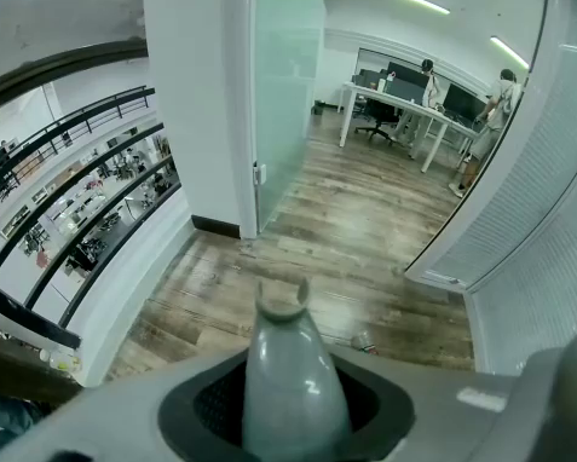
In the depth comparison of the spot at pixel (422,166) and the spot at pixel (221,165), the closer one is the spot at pixel (221,165).
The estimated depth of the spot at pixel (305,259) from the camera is 94 cm.
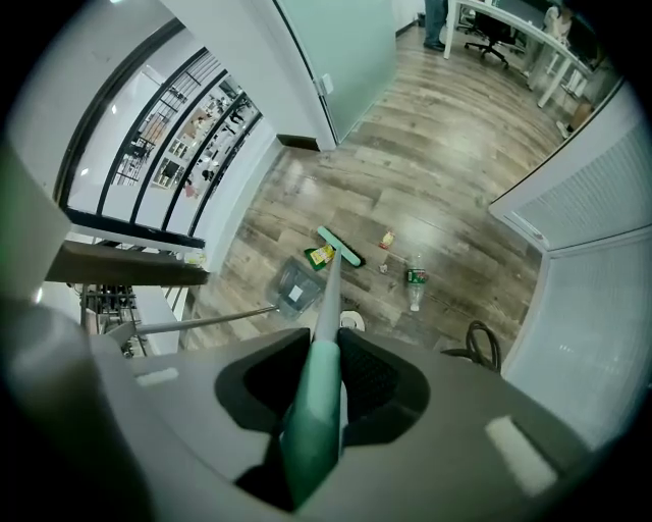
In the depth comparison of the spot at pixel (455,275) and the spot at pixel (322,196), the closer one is the spot at pixel (455,275).
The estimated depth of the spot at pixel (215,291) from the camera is 92 cm.
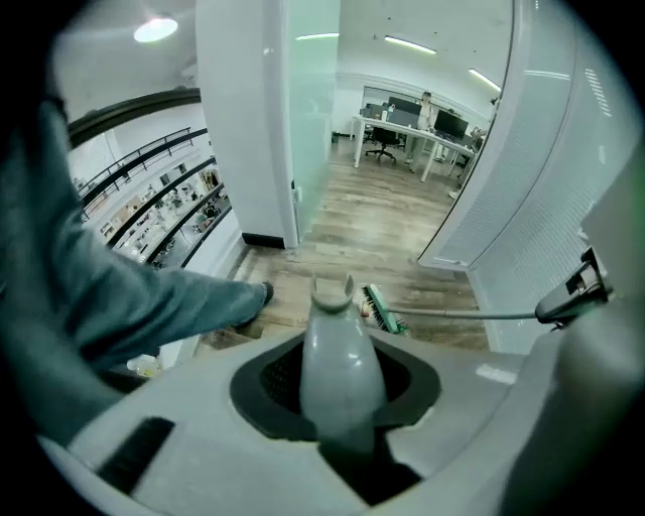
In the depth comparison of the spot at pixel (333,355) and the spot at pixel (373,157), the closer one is the spot at pixel (333,355).
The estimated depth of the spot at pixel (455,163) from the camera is 295 cm.
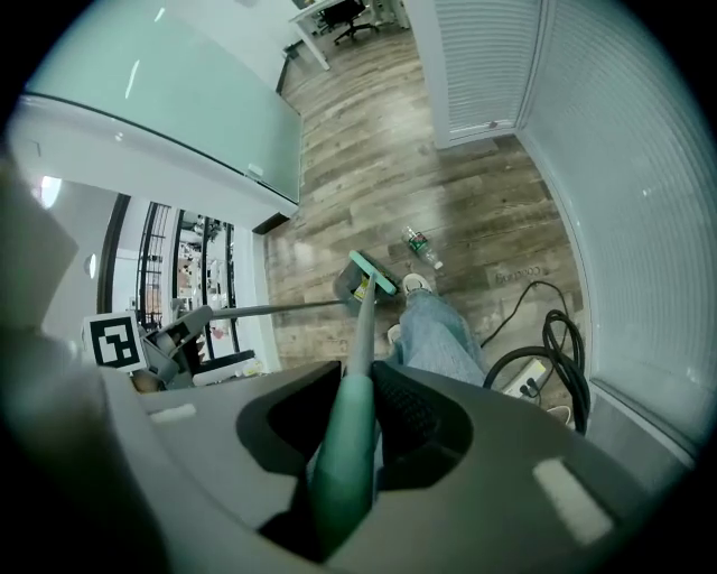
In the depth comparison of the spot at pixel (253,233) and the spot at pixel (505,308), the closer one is the spot at pixel (505,308).
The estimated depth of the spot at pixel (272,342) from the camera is 104 cm.
